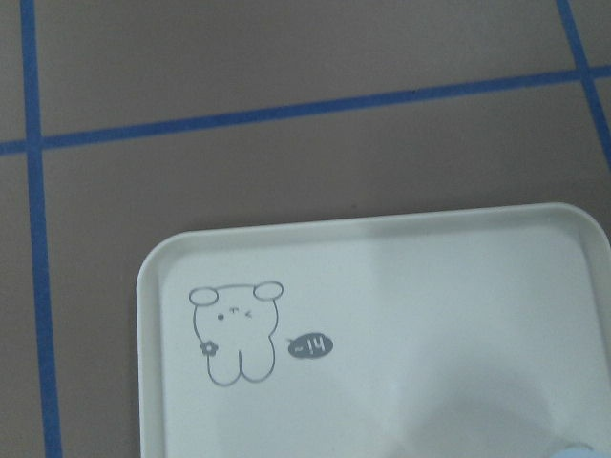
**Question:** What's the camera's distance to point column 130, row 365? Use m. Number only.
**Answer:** 0.280

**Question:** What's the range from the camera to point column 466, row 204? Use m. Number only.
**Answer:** 0.311

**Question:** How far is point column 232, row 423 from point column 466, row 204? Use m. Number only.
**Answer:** 0.212

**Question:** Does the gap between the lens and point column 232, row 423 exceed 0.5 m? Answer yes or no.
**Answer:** No

